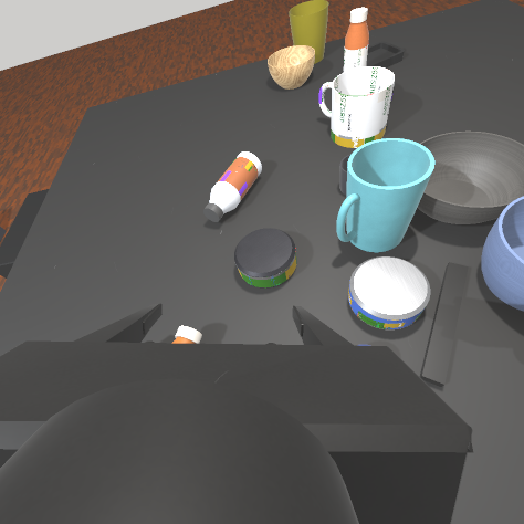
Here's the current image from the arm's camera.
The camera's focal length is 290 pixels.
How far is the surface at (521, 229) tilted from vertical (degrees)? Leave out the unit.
15

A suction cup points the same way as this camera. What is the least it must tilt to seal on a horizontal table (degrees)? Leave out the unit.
38

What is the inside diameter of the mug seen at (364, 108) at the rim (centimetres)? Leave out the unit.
9

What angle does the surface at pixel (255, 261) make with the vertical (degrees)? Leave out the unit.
90

